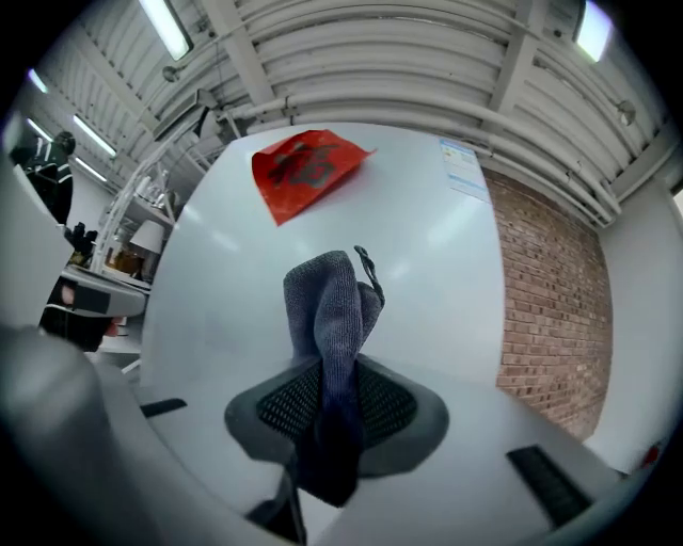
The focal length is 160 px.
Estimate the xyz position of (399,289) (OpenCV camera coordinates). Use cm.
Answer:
(5.5, 1.3, 14.0)

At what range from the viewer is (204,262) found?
0.582ft

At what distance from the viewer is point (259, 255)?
16.7 cm

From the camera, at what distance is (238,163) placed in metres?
0.232

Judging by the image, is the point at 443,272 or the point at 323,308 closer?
the point at 323,308

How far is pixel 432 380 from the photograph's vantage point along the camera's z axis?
115mm

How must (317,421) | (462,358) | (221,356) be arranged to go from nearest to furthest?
(317,421)
(462,358)
(221,356)

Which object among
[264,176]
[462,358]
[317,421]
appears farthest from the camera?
[264,176]

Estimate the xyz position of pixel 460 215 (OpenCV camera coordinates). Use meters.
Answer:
(0.140, -0.068, 0.155)

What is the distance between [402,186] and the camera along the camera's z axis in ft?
0.564

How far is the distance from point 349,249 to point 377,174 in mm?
111

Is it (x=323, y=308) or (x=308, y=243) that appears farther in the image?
(x=308, y=243)

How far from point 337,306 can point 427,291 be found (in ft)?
0.297

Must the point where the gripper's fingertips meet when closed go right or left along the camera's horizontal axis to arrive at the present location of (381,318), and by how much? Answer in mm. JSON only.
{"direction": "right", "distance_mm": 44}

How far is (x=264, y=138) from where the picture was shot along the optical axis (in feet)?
0.807

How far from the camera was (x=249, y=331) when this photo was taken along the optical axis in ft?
0.477

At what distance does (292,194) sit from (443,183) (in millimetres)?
189

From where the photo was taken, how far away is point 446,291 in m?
0.135

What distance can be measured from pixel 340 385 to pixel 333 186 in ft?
0.649

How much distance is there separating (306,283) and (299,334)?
0.038 m

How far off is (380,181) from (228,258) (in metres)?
0.205

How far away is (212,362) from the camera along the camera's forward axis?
0.462ft

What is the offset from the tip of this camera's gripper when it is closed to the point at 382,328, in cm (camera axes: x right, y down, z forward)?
(4.4, -0.6, 2.6)

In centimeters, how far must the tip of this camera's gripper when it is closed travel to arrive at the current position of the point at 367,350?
4.0

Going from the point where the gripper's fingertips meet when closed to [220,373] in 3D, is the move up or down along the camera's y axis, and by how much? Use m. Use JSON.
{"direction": "down", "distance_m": 0.055}

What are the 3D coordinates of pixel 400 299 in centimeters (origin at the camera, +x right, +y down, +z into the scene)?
(5.5, 2.2, 13.8)
